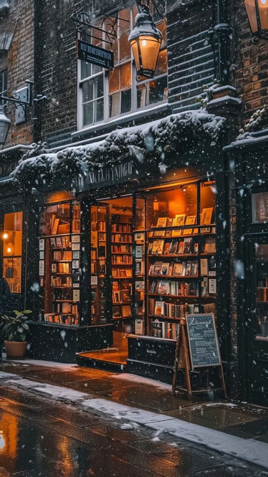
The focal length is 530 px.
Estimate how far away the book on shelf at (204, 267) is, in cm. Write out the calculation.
Edge pixels: (204, 258), (204, 275)
Physical size ≈ 30.0 cm
Size in pixels = 275 - 258 = 17 px
Distance = focal length · physical size / size in pixels = 530 · 30.0 / 17 = 935.3 cm
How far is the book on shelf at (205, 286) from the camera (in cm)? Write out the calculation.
Edge pixels: (204, 277), (205, 296)
Physical size ≈ 33.0 cm
Size in pixels = √((205 - 204)² + (296 - 277)²) = 19 px
Distance = focal length · physical size / size in pixels = 530 · 33.0 / 19 = 920.5 cm
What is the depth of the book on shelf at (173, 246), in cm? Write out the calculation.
Edge pixels: (174, 240), (172, 254)
Physical size ≈ 26.8 cm
Size in pixels = √((174 - 172)² + (254 - 240)²) = 14 px
Distance = focal length · physical size / size in pixels = 530 · 26.8 / 14 = 1014.6 cm
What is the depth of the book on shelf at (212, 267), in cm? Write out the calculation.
Edge pixels: (212, 256), (212, 276)
Physical size ≈ 33.8 cm
Size in pixels = 276 - 256 = 20 px
Distance = focal length · physical size / size in pixels = 530 · 33.8 / 20 = 895.7 cm
